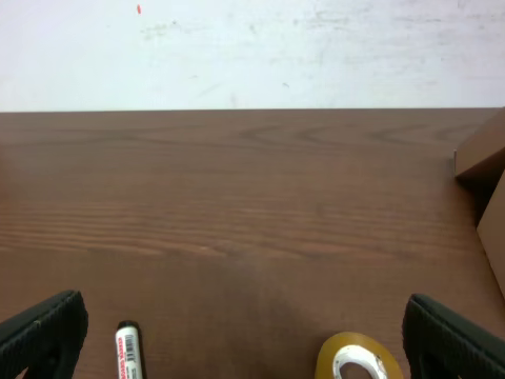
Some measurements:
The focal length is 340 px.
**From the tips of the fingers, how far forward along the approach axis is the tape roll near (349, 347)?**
It's 9 centimetres.

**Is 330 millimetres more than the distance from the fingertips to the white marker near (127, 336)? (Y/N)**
Y

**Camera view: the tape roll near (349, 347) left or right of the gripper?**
My answer: right.

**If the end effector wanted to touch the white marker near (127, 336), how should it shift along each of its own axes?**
Move 8 centimetres left, 13 centimetres down and 11 centimetres forward.

